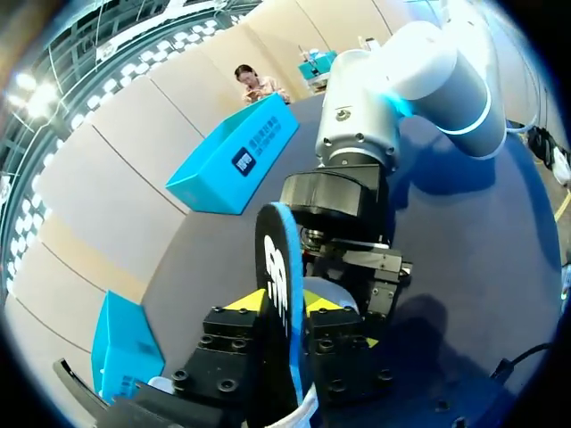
Between point <386, 108> and point <348, 321>, the one more in the foreground is point <348, 321>.
In this image, the depth of point <359, 331> is roughly 0.07 m.
From the viewpoint of this photo, point <443, 242> is 0.17 m away.
The camera is separated from point <190, 84> by 1.56 m.
As far as I can tell, point <144, 340> is 0.29 m from the camera.
The picture puts point <137, 276> at a depth of 1.31 m.
Between point <386, 108> and point <190, 84>, the distance is 2.33 m.
